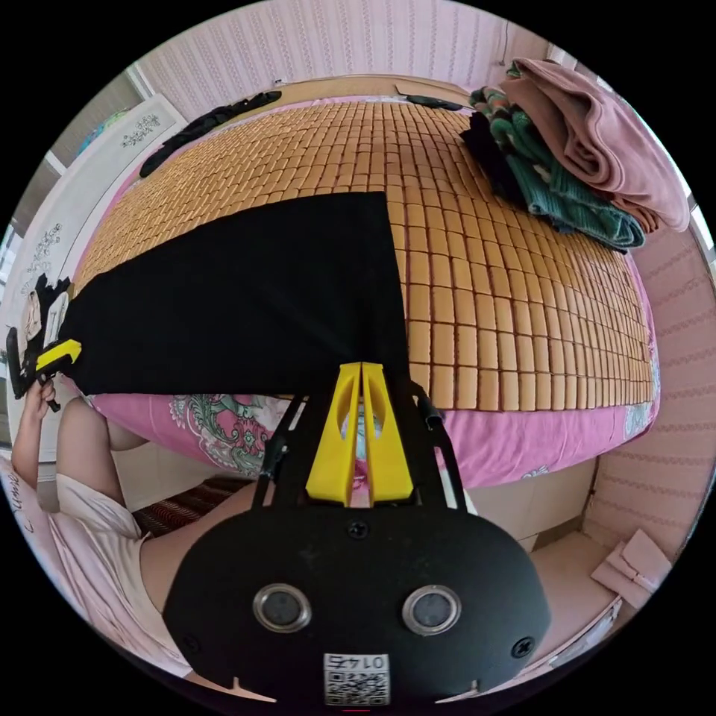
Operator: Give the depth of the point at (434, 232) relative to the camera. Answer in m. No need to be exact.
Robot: 0.18 metres
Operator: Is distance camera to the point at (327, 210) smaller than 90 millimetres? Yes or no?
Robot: No
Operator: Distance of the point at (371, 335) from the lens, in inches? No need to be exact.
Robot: 6 inches
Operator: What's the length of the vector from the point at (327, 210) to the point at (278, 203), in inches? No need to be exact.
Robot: 3 inches
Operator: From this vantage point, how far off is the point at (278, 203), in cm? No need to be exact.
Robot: 20 centimetres
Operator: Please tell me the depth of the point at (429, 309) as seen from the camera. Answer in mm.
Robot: 171 millimetres
